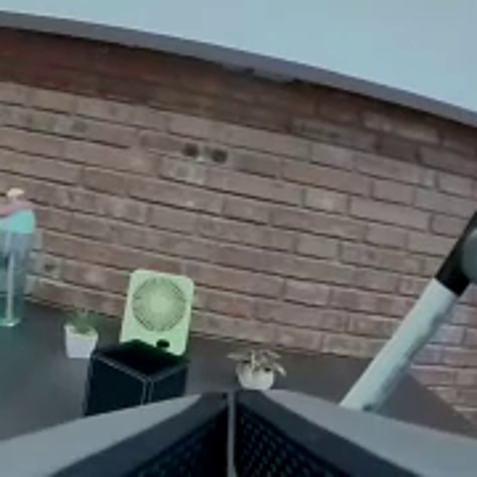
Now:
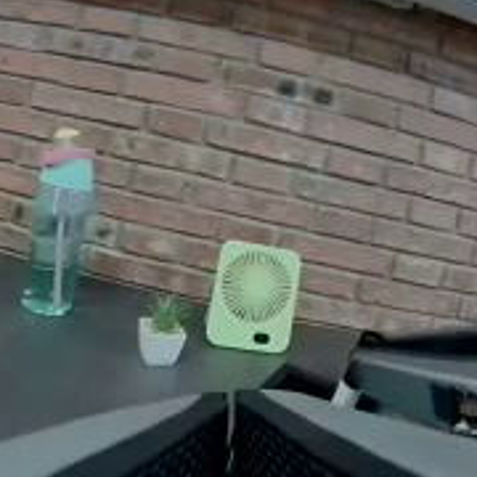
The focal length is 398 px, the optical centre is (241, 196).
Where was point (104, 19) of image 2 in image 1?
[49, 100]
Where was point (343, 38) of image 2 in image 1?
[236, 109]
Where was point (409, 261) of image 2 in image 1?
[297, 285]
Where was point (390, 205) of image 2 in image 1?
[278, 240]
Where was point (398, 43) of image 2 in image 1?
[282, 110]
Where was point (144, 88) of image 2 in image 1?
[80, 154]
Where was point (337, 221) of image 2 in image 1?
[235, 254]
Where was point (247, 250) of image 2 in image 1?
[152, 277]
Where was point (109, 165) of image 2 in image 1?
[53, 214]
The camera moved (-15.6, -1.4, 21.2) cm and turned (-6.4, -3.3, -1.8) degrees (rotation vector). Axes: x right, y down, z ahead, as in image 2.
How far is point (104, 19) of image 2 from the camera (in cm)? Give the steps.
In image 1: (49, 100)
Lens distortion: too large to triangulate
Depth by eye ~ 75.3 cm
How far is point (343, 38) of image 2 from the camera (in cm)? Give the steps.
In image 1: (236, 109)
Lens distortion: too large to triangulate
Depth by eye ~ 76.9 cm
